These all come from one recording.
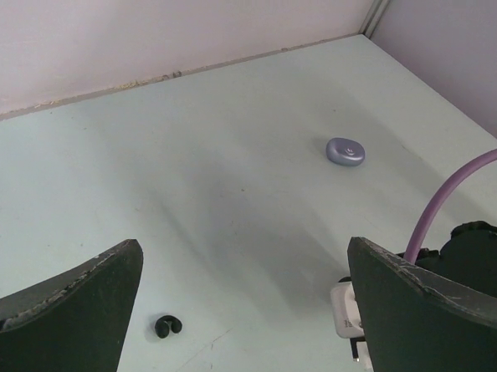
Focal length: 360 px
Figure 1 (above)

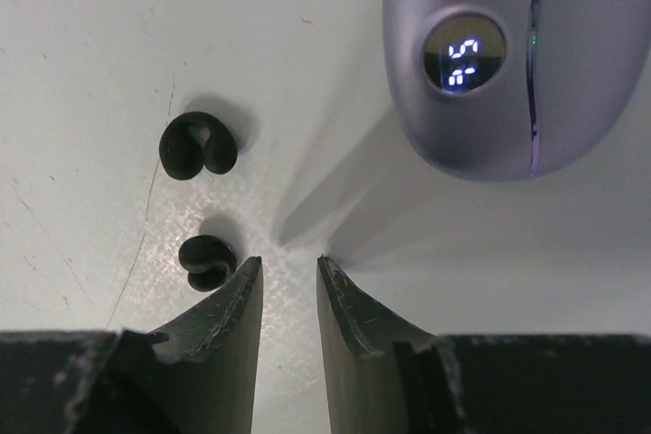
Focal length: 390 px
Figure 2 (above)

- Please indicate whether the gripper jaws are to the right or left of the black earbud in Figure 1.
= right
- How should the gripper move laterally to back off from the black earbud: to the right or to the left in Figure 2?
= right
